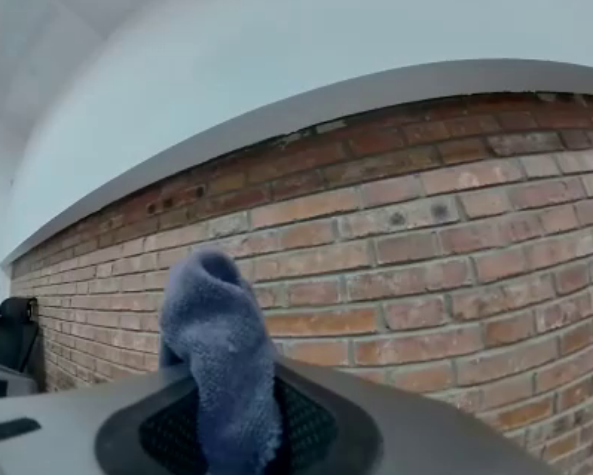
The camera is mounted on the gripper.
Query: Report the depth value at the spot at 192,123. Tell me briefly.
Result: 44.3 centimeters from the camera.
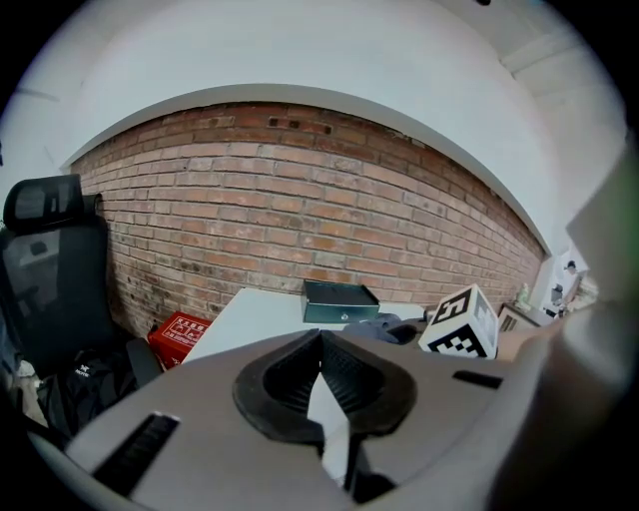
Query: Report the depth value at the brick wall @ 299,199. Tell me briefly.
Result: 49.8 centimeters from the camera.
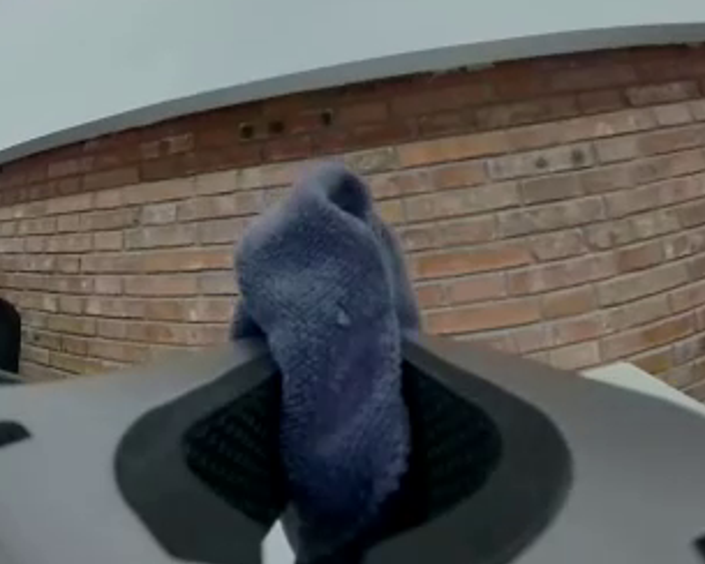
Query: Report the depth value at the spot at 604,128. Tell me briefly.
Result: 61.6 centimeters from the camera.
